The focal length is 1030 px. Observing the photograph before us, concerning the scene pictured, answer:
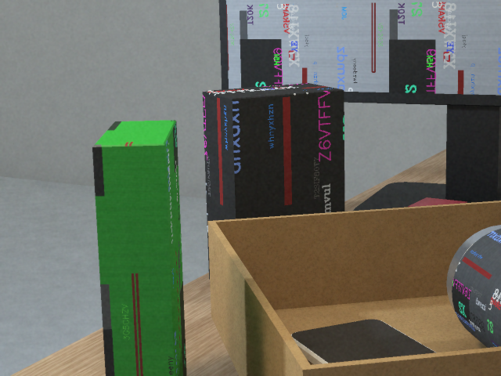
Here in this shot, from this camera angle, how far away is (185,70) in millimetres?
4184

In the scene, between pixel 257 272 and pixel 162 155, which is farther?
pixel 257 272

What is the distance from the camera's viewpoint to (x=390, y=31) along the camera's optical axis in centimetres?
108.6

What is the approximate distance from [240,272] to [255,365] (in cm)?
6.2

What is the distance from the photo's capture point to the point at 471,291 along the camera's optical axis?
0.655 m

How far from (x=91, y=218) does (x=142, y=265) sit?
11.386ft

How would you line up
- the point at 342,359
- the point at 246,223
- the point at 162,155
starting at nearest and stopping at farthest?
the point at 162,155 < the point at 342,359 < the point at 246,223

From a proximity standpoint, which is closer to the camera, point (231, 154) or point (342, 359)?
point (342, 359)

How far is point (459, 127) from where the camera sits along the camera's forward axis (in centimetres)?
108.8

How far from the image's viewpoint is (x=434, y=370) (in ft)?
1.611

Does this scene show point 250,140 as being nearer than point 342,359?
No

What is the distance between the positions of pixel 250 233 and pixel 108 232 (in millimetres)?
245

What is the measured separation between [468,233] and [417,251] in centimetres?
4.3

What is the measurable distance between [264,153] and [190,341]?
0.165 m

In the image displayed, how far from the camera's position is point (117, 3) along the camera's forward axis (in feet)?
14.087

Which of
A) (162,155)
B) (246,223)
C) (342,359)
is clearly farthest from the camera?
(246,223)

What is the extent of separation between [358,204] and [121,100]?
3.334 metres

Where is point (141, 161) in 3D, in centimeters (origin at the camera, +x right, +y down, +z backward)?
(-5.6, -1.3, -52.9)

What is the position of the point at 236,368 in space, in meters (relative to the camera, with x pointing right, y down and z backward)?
(-0.010, 0.119, -0.678)

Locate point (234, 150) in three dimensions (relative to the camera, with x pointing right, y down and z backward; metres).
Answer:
(-0.012, -0.029, -0.796)

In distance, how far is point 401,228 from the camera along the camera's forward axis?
0.792 m

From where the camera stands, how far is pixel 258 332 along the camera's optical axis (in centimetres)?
58.6

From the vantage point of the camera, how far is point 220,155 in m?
0.822
